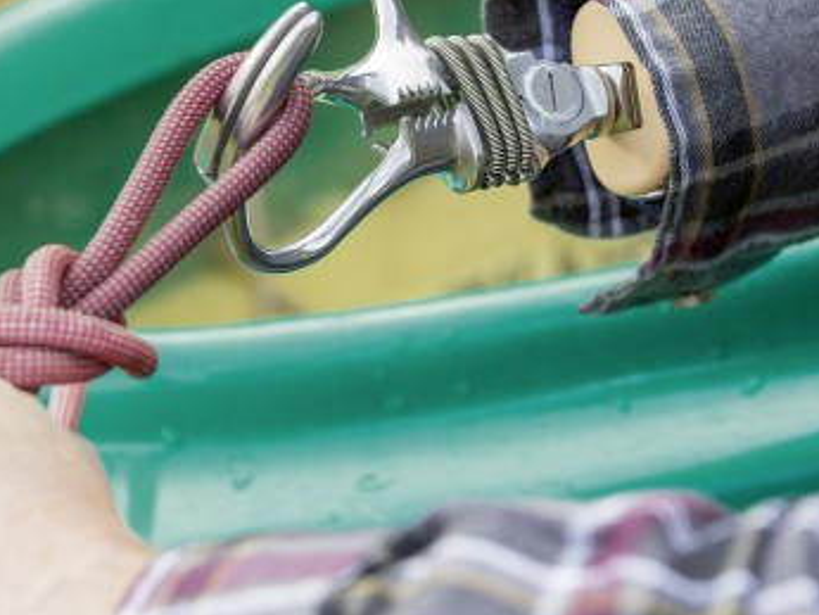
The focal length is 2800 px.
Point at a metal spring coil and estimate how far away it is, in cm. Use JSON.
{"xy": [490, 108], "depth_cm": 72.0}
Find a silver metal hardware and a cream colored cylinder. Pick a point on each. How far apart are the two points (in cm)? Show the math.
Silver metal hardware: at (409, 103), depth: about 70.8 cm
Cream colored cylinder: at (635, 146), depth: about 77.6 cm
Gap in the image plane: about 6.4 cm
Depth gap = 77.6 - 70.8 = 6.8 cm
Straight-line distance = sqrt(gap in the image plane^2 + depth gap^2) = sqrt(6.4^2 + 6.8^2) = 9.3 cm
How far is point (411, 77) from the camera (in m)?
0.710
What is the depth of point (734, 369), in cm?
80.5
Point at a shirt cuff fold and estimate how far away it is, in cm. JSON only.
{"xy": [703, 84], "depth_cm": 74.8}
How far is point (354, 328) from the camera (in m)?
0.800
